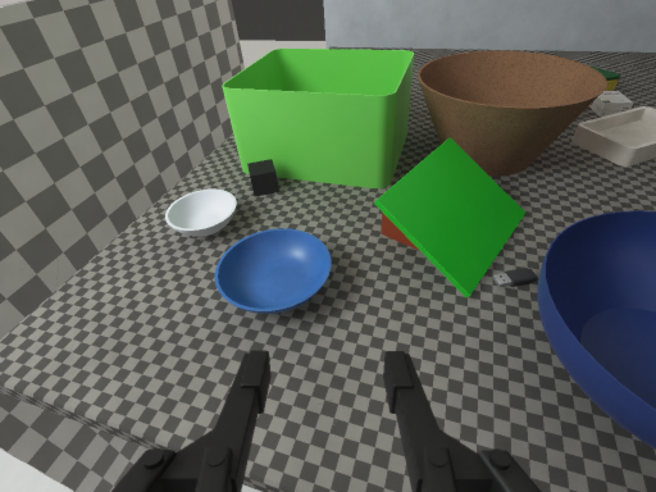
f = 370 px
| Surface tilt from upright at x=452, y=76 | 24° |
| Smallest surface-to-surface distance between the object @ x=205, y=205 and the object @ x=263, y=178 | 3.3 centimeters |
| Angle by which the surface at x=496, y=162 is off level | 66° |
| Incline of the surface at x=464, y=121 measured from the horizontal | 66° |
